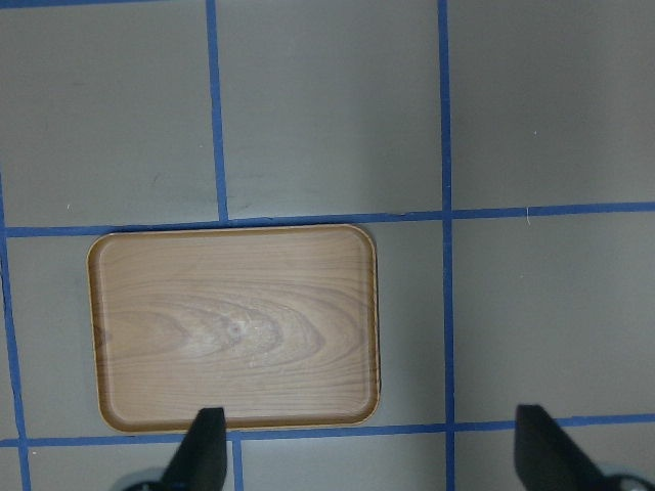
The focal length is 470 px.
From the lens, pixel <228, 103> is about 506 mm away.
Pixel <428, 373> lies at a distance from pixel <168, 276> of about 309 mm.
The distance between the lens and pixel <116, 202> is 514 mm.
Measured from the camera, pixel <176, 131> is 508 mm away.
